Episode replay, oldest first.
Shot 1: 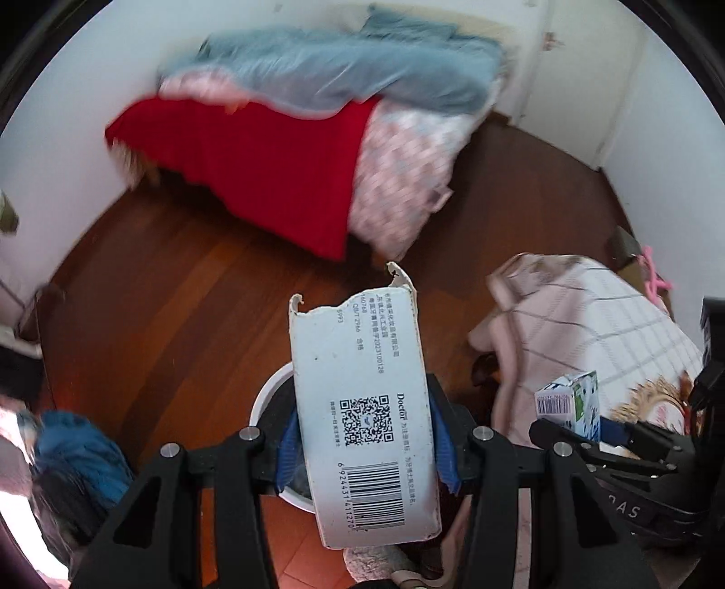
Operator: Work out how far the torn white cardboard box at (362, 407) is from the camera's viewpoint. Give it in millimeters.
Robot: 92 millimeters.
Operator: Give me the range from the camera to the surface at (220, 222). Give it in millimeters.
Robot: 904 millimeters.
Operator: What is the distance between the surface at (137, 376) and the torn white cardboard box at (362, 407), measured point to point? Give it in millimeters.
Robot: 850 millimeters.
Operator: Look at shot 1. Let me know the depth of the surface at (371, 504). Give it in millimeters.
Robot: 83 millimeters.
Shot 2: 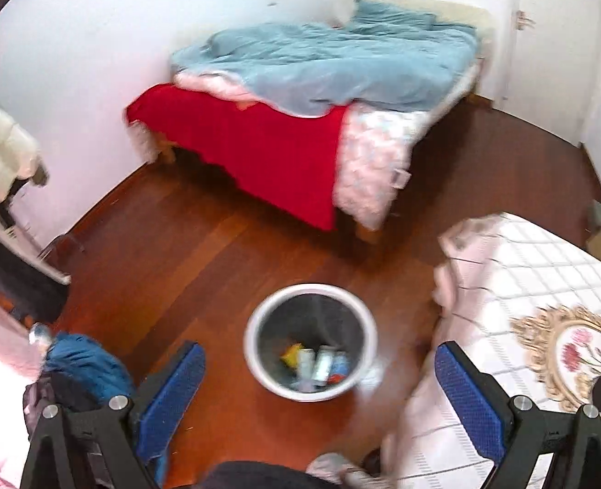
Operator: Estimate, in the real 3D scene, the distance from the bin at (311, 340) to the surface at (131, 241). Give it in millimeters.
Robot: 974 millimeters.
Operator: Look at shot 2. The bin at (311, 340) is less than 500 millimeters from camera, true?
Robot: No.
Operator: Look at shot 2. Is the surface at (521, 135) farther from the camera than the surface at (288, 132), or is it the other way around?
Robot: The surface at (521, 135).
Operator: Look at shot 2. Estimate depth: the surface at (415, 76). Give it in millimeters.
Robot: 607 millimeters.
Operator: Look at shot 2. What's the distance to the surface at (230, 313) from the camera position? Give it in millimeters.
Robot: 856 millimeters.
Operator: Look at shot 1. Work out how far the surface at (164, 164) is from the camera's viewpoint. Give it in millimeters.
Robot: 755 millimeters.
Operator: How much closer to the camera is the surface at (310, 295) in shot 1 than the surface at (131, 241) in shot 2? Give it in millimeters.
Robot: 386 millimeters.
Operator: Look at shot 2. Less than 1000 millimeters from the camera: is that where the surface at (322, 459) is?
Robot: Yes.
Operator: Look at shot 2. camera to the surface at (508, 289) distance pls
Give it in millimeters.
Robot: 337 millimeters.
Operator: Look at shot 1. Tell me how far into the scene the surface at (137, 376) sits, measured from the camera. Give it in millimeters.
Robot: 592 millimeters.
